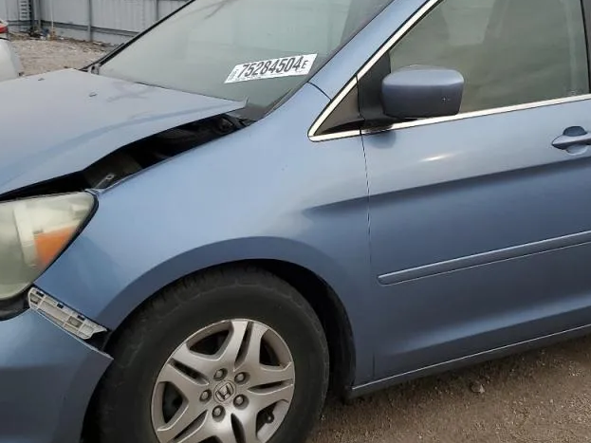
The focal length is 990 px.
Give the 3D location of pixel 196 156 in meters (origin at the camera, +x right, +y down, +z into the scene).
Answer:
(-0.28, -0.19, 2.89)

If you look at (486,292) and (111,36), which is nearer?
(486,292)

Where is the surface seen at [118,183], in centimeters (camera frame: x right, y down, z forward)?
(-50, -11, 281)

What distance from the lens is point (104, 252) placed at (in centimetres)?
271

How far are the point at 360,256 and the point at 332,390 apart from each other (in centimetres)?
71

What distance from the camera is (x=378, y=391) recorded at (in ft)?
11.9

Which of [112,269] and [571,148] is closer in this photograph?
[112,269]

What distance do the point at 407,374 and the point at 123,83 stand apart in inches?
58.4

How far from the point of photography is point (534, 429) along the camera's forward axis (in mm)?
3507

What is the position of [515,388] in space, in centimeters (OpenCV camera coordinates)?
(86, 65, 382)

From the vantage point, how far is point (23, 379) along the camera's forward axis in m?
2.68

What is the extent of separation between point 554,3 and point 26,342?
217cm

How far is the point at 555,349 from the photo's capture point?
4.19m

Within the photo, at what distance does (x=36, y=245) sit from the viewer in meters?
2.73

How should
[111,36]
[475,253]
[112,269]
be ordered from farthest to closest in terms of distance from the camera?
[111,36], [475,253], [112,269]

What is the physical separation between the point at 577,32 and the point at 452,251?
1.00m

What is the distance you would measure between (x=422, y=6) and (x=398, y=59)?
8.6 inches

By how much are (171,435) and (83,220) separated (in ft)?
2.22

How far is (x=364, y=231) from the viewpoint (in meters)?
3.05

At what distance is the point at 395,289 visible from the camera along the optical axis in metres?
3.16

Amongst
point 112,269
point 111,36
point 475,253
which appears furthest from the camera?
point 111,36

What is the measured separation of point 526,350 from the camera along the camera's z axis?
3.65 m

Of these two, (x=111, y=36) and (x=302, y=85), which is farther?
(x=111, y=36)
